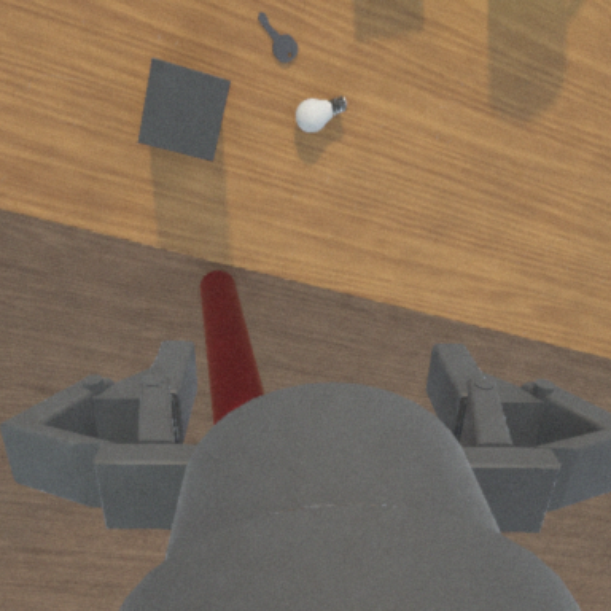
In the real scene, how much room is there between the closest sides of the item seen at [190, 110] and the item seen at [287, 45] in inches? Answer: 1.9 in
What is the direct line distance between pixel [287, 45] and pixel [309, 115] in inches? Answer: 2.3 in
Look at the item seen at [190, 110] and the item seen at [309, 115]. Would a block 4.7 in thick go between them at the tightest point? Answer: No
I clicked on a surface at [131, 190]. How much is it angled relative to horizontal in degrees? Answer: 0°
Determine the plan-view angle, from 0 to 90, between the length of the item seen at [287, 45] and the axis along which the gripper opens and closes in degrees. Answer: 50°
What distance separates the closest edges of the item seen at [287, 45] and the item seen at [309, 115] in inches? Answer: 1.3 in
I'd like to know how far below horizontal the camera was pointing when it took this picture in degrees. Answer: 62°
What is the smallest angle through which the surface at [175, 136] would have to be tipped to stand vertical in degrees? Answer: 90°
